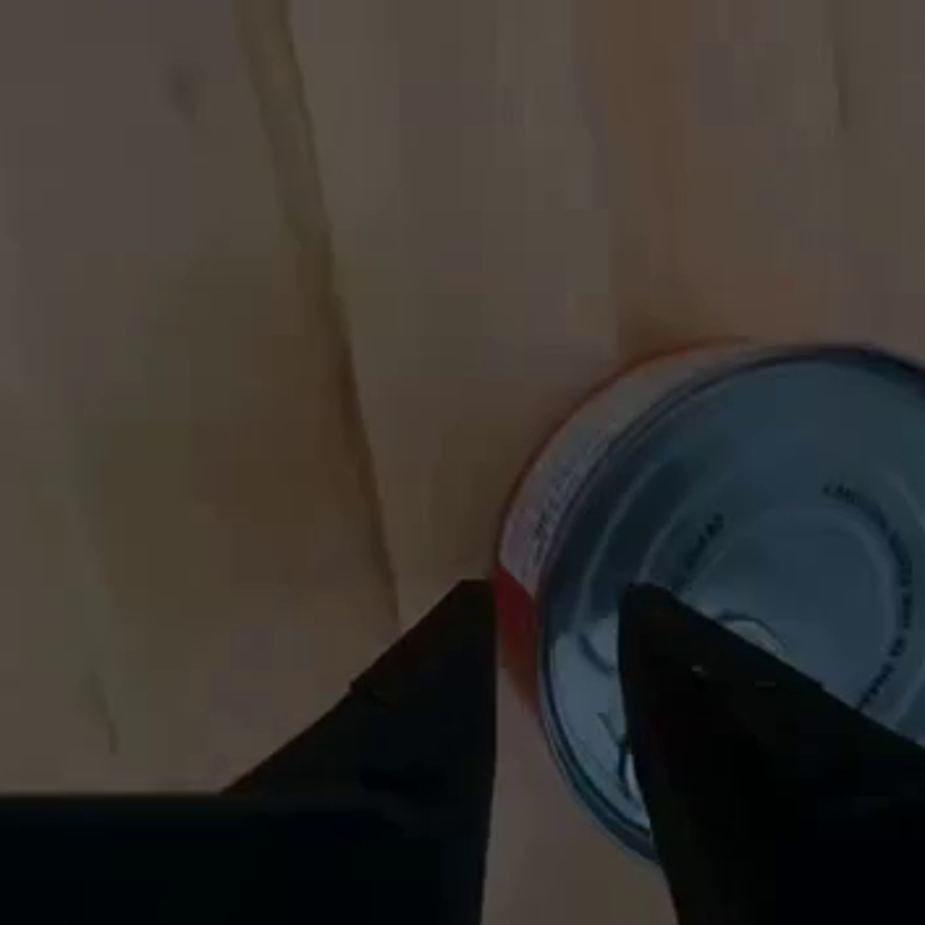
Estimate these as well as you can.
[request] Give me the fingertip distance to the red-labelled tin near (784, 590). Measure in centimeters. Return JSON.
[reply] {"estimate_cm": 4}
